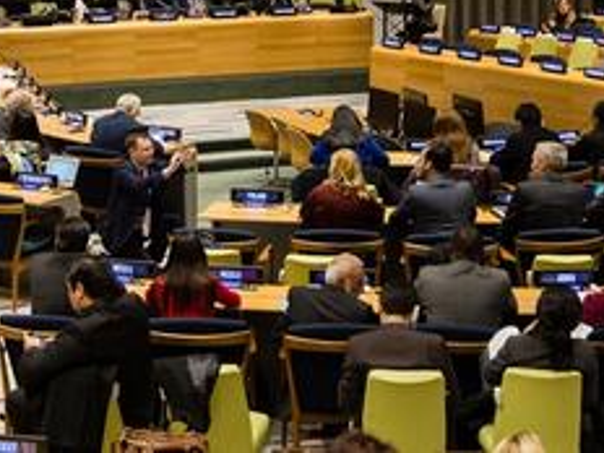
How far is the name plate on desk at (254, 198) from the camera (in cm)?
1185.9
